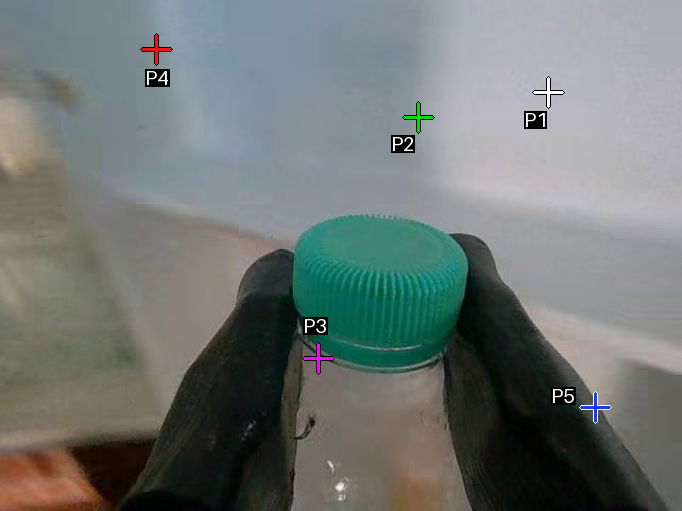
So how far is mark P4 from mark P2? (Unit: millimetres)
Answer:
About 133 mm.
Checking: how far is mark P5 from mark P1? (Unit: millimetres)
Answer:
About 114 mm.
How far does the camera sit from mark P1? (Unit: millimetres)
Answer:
About 140 mm.
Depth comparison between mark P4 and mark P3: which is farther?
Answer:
Mark P4.
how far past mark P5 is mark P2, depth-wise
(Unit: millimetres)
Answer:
About 112 mm.
